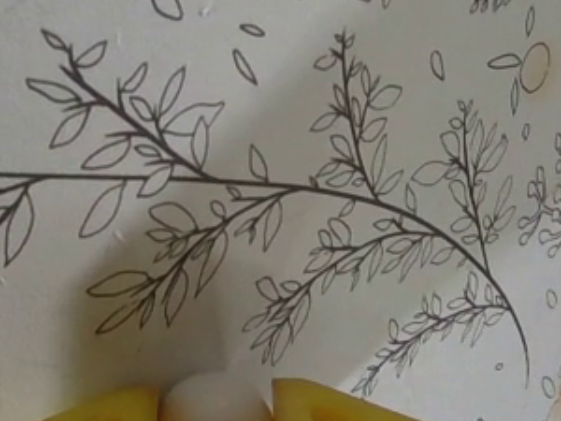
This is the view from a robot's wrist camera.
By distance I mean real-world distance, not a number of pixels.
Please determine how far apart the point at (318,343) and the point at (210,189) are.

About 3.7 centimetres.

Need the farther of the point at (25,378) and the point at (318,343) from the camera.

The point at (318,343).

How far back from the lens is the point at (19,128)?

About 7.0 centimetres.

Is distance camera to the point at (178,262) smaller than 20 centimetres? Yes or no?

Yes.

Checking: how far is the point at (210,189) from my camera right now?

About 8.9 centimetres.

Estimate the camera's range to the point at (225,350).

About 10.2 centimetres.

